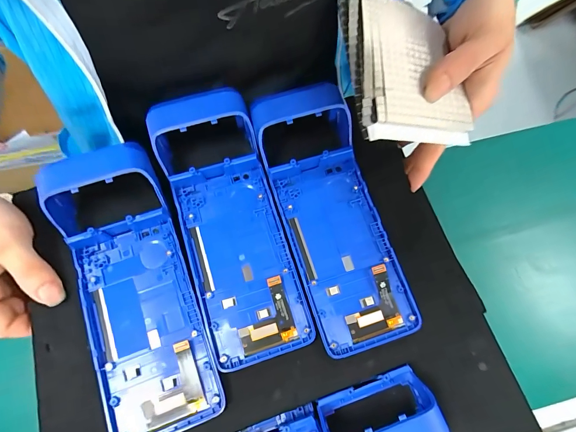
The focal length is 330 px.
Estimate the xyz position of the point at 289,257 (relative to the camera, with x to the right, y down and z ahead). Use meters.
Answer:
(0.002, 0.035, 0.277)

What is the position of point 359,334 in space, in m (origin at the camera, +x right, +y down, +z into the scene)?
(0.057, 0.094, 0.255)

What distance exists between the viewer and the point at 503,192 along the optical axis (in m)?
0.716

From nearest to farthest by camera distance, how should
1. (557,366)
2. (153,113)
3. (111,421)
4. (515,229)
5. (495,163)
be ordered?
(111,421) < (153,113) < (557,366) < (515,229) < (495,163)

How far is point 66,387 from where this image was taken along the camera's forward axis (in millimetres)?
250

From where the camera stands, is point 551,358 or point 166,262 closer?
point 166,262

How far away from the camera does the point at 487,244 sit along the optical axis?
730 millimetres

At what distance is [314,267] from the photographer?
0.907 ft

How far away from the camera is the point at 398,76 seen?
0.250m

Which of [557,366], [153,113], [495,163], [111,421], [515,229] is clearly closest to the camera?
[111,421]

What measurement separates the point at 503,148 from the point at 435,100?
614 mm

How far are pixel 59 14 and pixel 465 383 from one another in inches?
15.12

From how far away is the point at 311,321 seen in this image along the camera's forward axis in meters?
0.258

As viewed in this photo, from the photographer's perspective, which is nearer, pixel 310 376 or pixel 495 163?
pixel 310 376

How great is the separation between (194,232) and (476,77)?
0.259m

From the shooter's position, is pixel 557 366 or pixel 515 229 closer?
pixel 557 366

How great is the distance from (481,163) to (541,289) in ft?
1.034

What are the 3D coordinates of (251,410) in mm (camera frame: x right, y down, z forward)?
(-28, 149, 243)

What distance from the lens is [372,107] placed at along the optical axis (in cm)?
23.9

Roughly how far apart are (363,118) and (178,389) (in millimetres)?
240

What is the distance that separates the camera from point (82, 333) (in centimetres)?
26.7

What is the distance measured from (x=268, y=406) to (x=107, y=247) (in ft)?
0.604

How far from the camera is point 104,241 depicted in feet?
0.923
